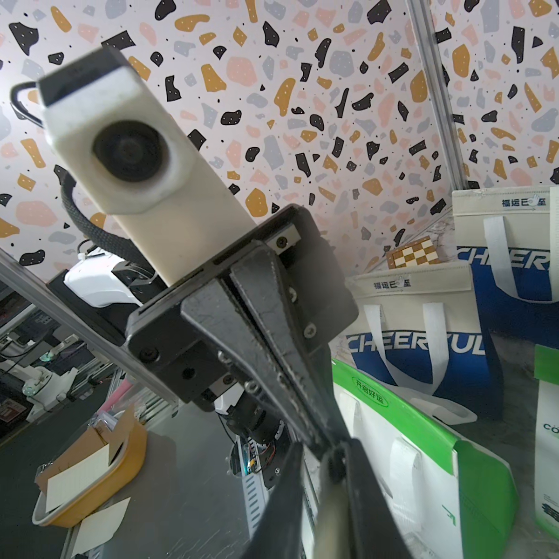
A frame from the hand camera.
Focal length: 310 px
<question>How far to go forward till I'm level with the green-and-white bag at <446, 484>? (in cm)</question>
<answer>9.7 centimetres</answer>
<question>Does the end effector need a leftward or rightward shift to align with the green-and-white bag at <446, 484>?</question>
<answer>right</answer>
